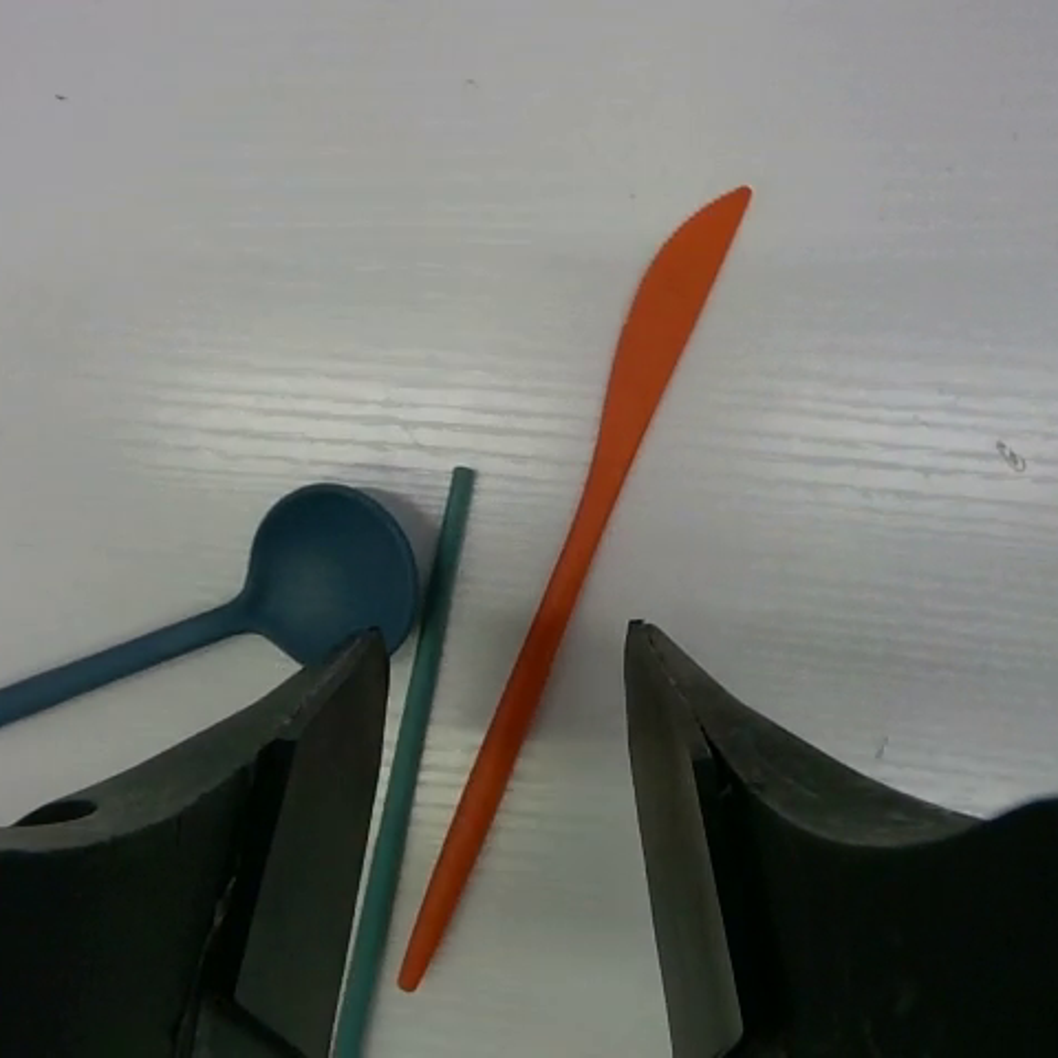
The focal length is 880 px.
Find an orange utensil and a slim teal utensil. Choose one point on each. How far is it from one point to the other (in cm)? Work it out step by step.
Orange utensil: at (675, 287), depth ≈ 18.5 cm
Slim teal utensil: at (366, 953), depth ≈ 20.0 cm
Offset in the image plane ≈ 16.4 cm
Depth offset = 20.0 − 18.5 = 1.5 cm
Total distance = √(offset in the image plane² + depth offset²) = √(16.4² + 1.5²) = 16.5 cm
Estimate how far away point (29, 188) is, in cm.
20.1
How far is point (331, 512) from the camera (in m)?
0.18
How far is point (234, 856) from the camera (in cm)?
7.5
